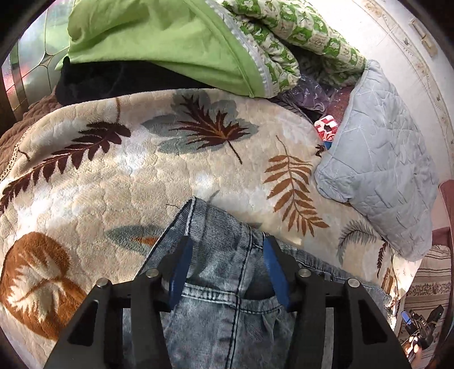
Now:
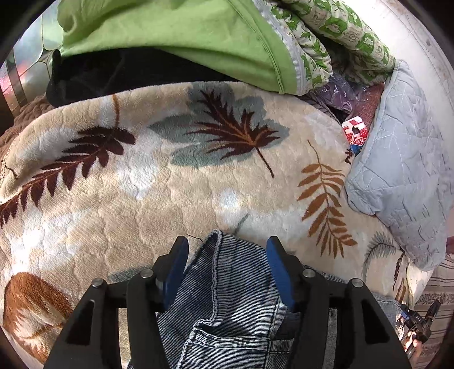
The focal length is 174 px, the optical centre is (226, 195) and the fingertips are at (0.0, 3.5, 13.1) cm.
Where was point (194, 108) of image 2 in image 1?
[177, 109]
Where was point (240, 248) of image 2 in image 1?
[210, 213]
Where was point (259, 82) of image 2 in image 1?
[231, 88]
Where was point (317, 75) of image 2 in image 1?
[283, 79]
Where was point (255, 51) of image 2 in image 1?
[226, 63]
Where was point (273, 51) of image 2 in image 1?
[241, 62]
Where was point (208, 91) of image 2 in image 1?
[188, 96]
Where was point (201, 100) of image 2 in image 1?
[183, 103]
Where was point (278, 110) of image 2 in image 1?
[249, 111]
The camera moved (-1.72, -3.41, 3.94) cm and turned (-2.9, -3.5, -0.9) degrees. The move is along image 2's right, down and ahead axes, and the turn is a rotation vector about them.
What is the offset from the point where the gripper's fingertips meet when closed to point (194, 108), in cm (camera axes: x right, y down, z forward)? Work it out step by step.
In image 1: (177, 109)
Lens distortion: too large to triangulate
Depth ≈ 16.5 cm
Right of the camera ≈ -3.4 cm
Down from the camera ≈ -9.2 cm
From the fingertips = (right, down, depth) - fingertips = (-3.4, -9.2, 16.5) - (0.0, 3.5, 13.1) = (-3.4, -12.7, 3.4) cm
Between the fingers? no
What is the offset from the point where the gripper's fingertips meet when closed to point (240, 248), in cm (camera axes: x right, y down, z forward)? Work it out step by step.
In image 1: (210, 213)
Lens distortion: small
With the camera's turn undone = (210, 213) rotated by (2.9, 3.5, 0.9) degrees = (221, 204)
Shift in y = 204 - 248 = -44 px
Pixels from centre = 204 - 195 = 9 px
Depth = (focal length · move down - pixels from centre · move ahead) / shift = (174 · (-3.41) - 9 · 3.94) / (-44) = (-593.34 - 35.46) / (-44) = -628.8 / (-44) = 14.3 cm
Right of the camera ≈ 1.2 cm
Down from the camera ≈ 4.5 cm
From the fingertips = (right, down, depth) - fingertips = (1.2, 4.5, 14.3) - (0.0, 3.5, 13.1) = (1.2, 1.0, 1.2) cm
Between the fingers? maybe
